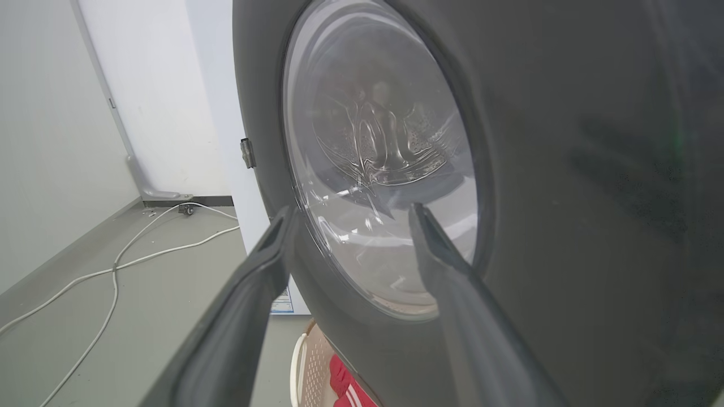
How much distance separates the camera from the spot at pixel <143, 374>? Measure in mm. Answer: 579
Looking at this photo, is the spot at pixel <203, 294> or the spot at pixel <63, 388> farther from where the picture was taken? Answer: spot at pixel <203, 294>
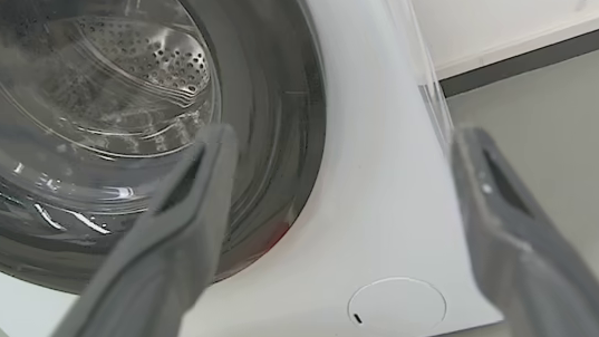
How much distance separates the camera from the spot at pixel <364, 290>? Measure in mm. Answer: 643
Looking at this photo, is the spot at pixel <319, 38> or the spot at pixel <547, 50> farther from where the picture was taken? Answer: spot at pixel <547, 50>
